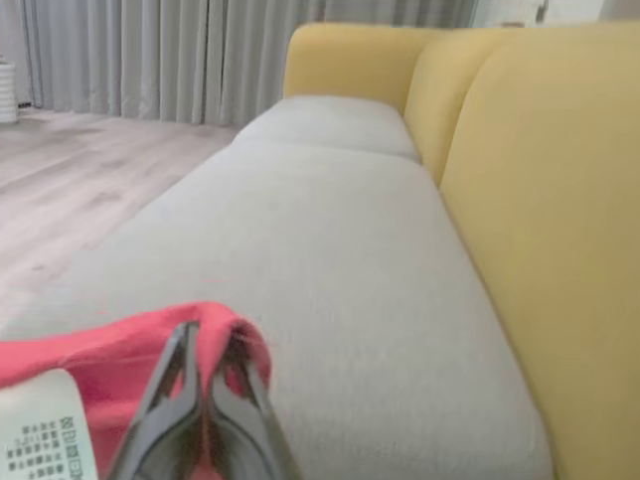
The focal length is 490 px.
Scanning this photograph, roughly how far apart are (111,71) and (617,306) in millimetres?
3698

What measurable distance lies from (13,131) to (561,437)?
319.0 centimetres

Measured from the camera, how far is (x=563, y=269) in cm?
58.5

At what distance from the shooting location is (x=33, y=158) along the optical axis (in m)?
2.270

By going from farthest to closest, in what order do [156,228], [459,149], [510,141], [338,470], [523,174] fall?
1. [459,149]
2. [510,141]
3. [523,174]
4. [156,228]
5. [338,470]

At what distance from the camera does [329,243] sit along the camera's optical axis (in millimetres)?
722

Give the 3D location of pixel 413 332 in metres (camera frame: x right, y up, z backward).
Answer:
(0.096, -0.098, -0.545)

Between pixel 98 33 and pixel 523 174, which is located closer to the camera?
pixel 523 174

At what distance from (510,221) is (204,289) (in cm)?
47.4

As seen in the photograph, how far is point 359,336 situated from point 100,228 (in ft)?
4.315

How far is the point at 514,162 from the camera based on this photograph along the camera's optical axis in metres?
0.852

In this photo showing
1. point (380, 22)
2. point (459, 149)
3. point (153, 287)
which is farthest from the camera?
point (380, 22)

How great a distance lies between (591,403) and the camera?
1.517 feet

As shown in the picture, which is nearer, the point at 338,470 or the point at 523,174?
the point at 338,470

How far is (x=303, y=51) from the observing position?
2.566 meters

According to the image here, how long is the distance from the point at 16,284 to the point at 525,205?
1140 mm

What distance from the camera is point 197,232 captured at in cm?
69.6

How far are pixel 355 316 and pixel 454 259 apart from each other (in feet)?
0.886

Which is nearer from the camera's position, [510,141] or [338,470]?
[338,470]

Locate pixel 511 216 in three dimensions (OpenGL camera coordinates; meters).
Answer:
(0.267, 0.030, -0.797)

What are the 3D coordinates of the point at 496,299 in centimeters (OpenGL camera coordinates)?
(23.8, -8.6, -74.9)

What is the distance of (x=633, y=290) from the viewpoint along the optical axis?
46.0 cm

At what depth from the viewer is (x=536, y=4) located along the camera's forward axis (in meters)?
2.022
